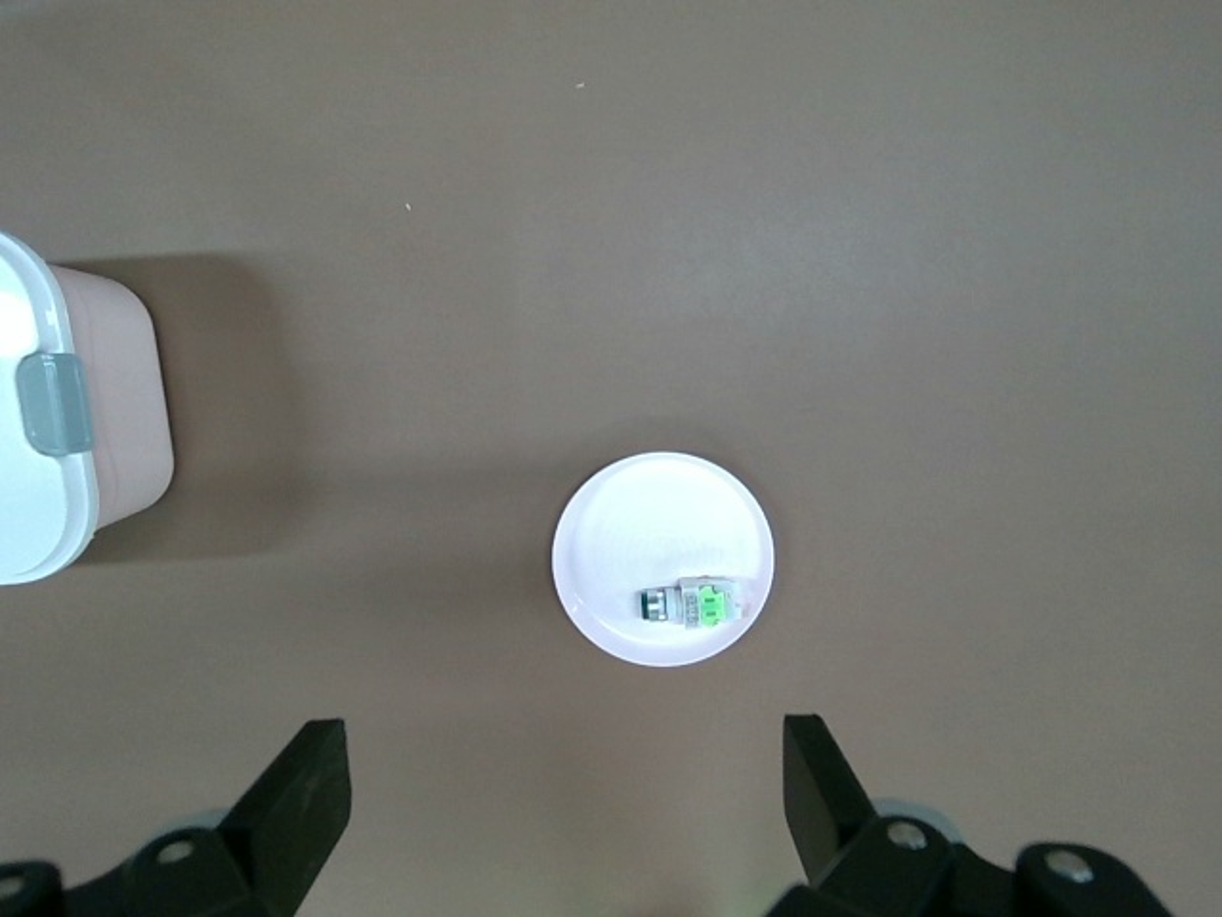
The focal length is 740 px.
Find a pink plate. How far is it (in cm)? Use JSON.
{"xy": [661, 516], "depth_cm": 61.9}
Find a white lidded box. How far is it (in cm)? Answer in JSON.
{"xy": [58, 497], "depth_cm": 48.1}
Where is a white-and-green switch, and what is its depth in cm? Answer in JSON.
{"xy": [688, 606], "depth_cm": 61.6}
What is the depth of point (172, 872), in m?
0.10
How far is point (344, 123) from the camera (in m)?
0.59
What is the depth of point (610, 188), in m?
0.59
